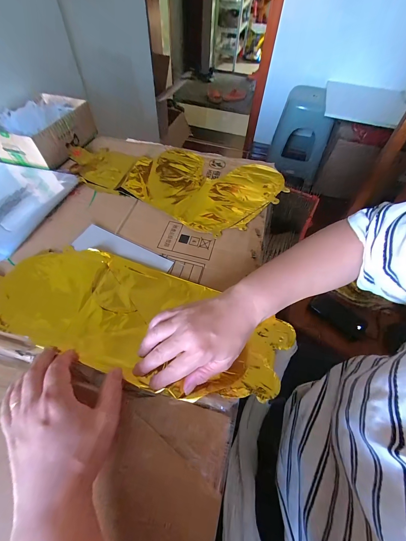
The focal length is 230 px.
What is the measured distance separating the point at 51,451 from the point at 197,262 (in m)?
0.274

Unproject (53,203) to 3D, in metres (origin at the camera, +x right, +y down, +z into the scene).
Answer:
(-0.274, -0.122, 0.426)

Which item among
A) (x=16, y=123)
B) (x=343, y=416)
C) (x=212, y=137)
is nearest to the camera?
(x=343, y=416)

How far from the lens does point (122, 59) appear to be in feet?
3.538

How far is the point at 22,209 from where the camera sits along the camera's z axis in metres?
0.411

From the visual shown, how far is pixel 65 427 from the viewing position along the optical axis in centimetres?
19.1

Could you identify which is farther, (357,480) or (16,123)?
(16,123)

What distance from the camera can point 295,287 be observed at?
28.2 centimetres

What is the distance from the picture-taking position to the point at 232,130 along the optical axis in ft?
8.213

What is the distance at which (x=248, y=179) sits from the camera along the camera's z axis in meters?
0.503

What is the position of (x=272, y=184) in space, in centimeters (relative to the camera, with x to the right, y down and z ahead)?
(14.8, -18.1, 50.0)

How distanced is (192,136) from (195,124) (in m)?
0.670

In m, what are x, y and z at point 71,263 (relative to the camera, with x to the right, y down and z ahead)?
(-0.199, -0.009, 0.351)

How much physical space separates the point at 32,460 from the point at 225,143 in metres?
2.274

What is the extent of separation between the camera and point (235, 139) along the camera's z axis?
6.780ft

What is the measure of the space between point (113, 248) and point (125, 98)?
1308 mm

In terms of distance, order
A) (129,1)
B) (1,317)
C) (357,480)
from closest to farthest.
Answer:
(357,480), (1,317), (129,1)

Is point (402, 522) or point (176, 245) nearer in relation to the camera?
point (402, 522)

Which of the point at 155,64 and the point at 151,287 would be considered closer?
the point at 151,287

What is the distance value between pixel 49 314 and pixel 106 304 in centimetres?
7.4

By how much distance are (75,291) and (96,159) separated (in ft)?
1.098

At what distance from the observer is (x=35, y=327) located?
29.6 cm

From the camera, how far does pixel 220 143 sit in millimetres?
2042
